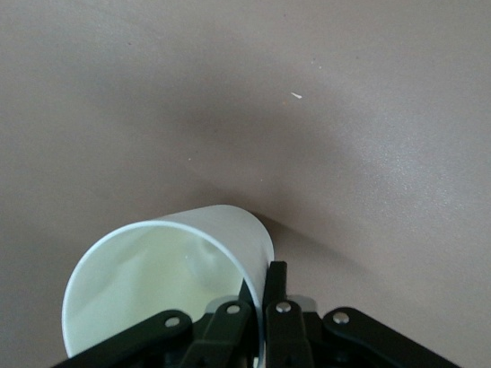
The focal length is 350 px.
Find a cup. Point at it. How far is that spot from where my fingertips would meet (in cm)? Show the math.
Where the fingertips would meet: at (266, 280), depth ≈ 16.4 cm
Cup: at (186, 259), depth ≈ 19.9 cm
Forward = object depth - fingertip depth = 19.9 - 16.4 = 3.5 cm
Right of the fingertips ≈ -4.9 cm
Down from the fingertips ≈ 0.1 cm
Distance = √(forward² + right² + down²) = √(3.5² + (-4.9)² + 0.1²) = 6.0 cm
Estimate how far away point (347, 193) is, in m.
0.200
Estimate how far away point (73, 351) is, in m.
0.123
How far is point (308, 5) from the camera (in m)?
0.195
